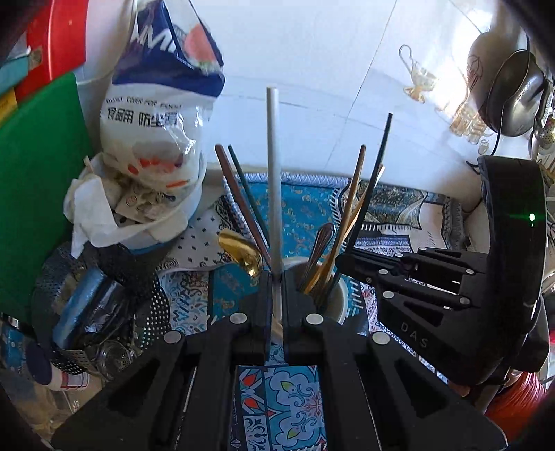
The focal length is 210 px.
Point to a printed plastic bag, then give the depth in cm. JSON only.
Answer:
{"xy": [156, 121], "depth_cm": 16.7}

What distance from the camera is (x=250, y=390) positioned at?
0.20 m

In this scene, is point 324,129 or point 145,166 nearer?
point 145,166

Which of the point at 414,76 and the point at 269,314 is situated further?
the point at 414,76

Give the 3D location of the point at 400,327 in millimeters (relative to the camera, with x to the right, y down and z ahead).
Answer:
(63, 54, 88)

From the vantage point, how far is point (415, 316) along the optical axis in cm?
8.3

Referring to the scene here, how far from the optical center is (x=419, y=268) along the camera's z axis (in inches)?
5.38

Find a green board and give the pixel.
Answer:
[35, 191]

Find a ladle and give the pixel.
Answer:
(513, 101)

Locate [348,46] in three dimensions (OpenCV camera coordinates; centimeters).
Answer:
(9.5, -23.9, 20.1)

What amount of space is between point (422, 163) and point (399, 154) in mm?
73

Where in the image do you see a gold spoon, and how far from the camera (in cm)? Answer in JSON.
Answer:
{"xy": [243, 252], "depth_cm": 17.4}

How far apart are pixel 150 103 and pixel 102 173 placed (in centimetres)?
15.9

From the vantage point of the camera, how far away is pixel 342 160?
0.37 metres

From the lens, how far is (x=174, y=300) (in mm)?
249

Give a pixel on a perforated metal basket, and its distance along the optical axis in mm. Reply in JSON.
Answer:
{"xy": [155, 318], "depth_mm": 192}

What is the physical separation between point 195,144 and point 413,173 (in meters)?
0.43

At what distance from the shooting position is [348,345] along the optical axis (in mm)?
64

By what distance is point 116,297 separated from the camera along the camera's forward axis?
0.574 ft

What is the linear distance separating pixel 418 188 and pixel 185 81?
0.52 meters

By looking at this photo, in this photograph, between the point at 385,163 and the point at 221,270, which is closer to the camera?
the point at 221,270

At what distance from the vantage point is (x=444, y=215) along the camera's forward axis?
46.4 centimetres

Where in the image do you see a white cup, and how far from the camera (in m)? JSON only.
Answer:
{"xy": [342, 307], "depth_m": 0.198}
